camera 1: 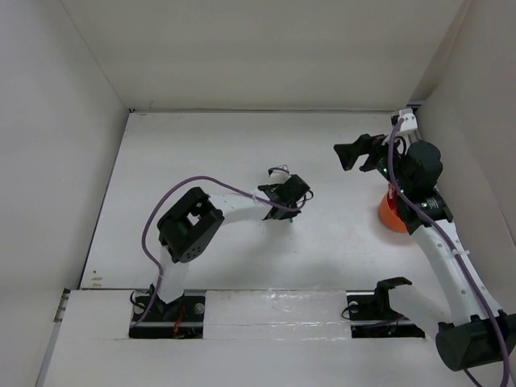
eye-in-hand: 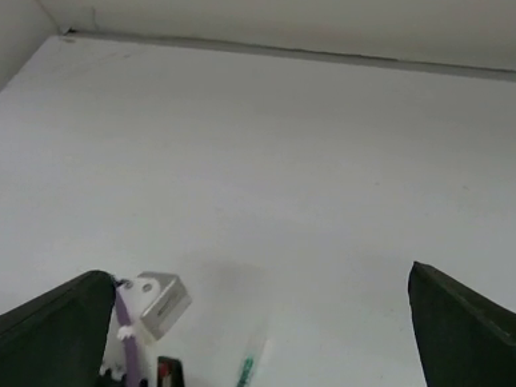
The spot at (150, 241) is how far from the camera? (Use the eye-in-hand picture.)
Approximately 583 mm.
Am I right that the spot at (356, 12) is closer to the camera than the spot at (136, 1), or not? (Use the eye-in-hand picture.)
yes
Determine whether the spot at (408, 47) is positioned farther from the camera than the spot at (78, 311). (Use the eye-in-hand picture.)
yes
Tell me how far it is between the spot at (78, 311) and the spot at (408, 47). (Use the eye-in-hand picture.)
580 mm or so.
